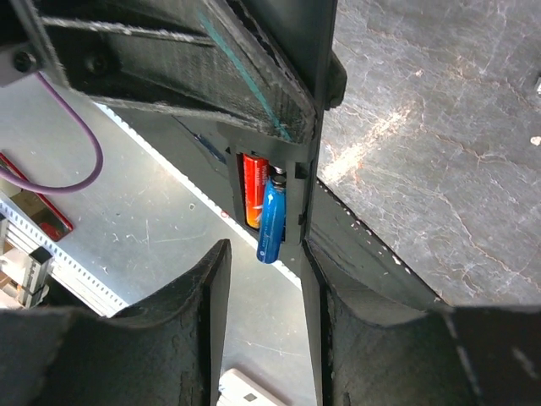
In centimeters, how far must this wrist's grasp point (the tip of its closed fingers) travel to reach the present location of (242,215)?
1.7

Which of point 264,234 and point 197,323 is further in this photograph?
point 264,234

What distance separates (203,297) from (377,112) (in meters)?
0.23

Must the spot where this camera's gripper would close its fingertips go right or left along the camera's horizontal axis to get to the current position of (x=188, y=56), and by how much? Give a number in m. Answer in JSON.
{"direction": "left", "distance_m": 0.020}

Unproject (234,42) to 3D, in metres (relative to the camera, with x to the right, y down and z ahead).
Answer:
(-0.009, -0.040, 0.081)

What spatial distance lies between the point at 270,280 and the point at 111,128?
268mm

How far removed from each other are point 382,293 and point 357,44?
0.26 meters

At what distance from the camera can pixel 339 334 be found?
69mm

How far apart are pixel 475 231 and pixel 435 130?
0.338ft

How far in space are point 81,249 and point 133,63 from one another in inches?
21.68

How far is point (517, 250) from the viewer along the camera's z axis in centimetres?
28.8

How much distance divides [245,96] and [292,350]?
47.6 centimetres

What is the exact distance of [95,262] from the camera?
1.872 ft

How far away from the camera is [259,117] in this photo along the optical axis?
0.312 feet

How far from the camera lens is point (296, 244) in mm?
151

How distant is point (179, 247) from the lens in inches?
18.04

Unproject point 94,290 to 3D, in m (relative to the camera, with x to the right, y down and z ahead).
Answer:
(-0.335, 0.167, 0.628)

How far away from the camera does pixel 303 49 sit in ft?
0.27

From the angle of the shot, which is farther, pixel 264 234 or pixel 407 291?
pixel 407 291

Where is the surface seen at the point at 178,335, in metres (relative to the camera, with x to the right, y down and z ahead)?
(-0.017, 0.025, 0.062)

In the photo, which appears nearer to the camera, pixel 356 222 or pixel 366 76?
pixel 366 76

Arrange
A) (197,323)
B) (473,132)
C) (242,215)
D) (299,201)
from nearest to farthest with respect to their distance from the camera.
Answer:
(197,323)
(299,201)
(242,215)
(473,132)

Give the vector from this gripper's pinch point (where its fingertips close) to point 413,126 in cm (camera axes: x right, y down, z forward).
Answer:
(11.9, -8.0, 11.6)

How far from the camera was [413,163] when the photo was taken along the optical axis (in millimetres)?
281

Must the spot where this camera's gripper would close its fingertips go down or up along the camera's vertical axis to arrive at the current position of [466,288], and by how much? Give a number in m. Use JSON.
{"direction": "down", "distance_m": 0.066}

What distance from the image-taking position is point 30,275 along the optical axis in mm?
641

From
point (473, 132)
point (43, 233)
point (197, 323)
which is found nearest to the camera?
point (197, 323)
